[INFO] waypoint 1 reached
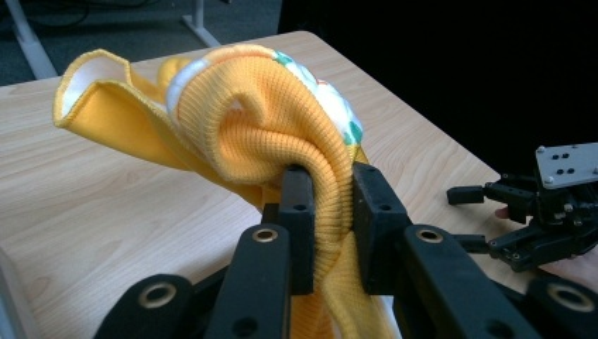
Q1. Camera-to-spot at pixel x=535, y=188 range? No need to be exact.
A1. Looks like 328 mm.

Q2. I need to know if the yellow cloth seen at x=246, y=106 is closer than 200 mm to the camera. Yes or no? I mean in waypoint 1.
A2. Yes.

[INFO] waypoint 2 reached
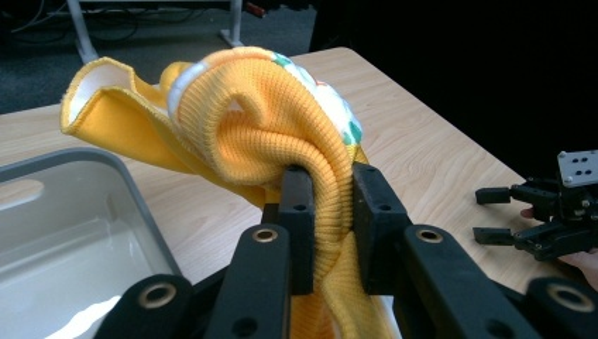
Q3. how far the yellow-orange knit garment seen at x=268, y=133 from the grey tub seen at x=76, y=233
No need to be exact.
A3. Around 268 mm, point to point.

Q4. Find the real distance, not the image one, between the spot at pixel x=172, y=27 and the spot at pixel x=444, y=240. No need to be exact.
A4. About 2097 mm.

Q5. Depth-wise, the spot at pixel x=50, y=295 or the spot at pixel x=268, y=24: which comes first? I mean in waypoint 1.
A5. Pretty sure it's the spot at pixel x=50, y=295.

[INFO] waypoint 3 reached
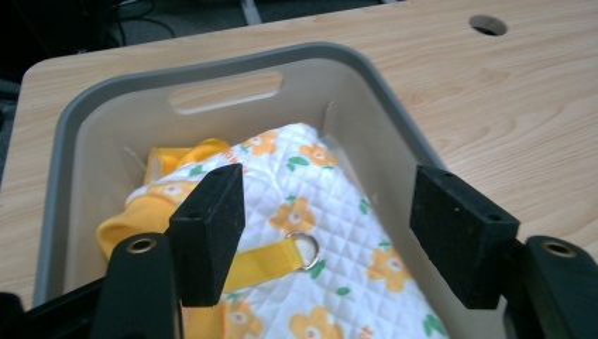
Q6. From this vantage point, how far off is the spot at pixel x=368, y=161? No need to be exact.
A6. Looks like 237 mm.

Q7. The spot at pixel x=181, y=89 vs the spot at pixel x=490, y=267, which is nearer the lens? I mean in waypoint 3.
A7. I'd say the spot at pixel x=490, y=267.

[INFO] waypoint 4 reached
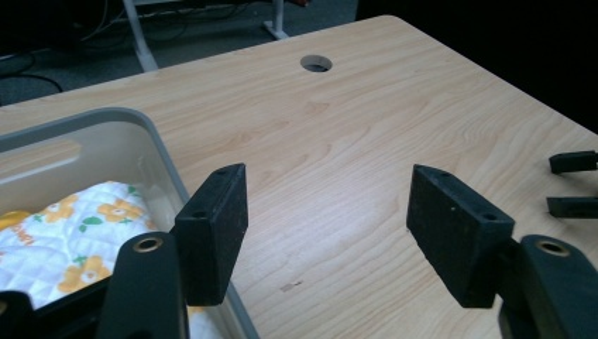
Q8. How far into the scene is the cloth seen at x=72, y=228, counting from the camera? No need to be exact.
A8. Looks like 218 mm.

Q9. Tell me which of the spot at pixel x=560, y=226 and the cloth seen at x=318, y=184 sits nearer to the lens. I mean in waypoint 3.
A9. The cloth seen at x=318, y=184 sits closer.

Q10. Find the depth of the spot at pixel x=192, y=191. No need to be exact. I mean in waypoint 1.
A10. The camera is 306 mm from the spot at pixel x=192, y=191.

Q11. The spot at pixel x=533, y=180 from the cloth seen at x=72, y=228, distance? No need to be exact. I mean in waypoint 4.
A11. It comes to 458 mm.

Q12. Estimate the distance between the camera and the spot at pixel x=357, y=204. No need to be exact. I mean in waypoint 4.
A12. The depth is 311 mm.

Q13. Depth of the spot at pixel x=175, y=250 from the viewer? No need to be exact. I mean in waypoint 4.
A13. It's 65 mm away.

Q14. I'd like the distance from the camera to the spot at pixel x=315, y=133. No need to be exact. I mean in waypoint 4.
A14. Depth: 371 mm.

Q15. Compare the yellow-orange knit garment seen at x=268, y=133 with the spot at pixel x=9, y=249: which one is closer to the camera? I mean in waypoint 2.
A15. The yellow-orange knit garment seen at x=268, y=133 is the nearer one.

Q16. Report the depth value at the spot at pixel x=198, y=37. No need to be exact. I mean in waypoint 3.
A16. Somewhere near 365 mm.

